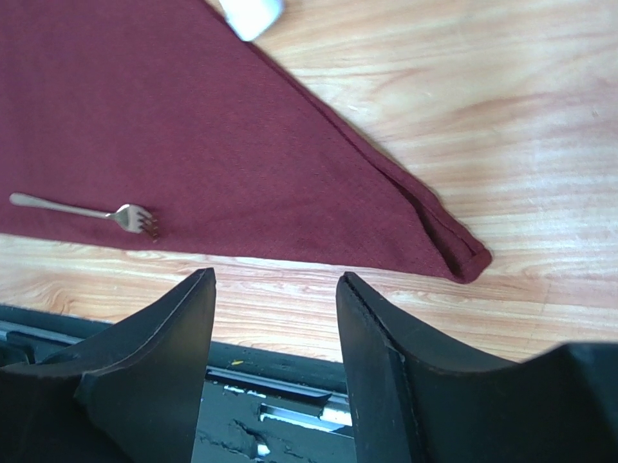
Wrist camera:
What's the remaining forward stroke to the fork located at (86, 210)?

Looks like 17.0cm.

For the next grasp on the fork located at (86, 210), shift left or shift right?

Left, as far as I can tell.

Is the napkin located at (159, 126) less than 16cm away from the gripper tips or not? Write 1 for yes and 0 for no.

0

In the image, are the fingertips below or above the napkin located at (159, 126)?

In the image, the fingertips are below the napkin located at (159, 126).

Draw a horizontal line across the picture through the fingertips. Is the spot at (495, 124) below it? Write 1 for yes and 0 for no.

0.

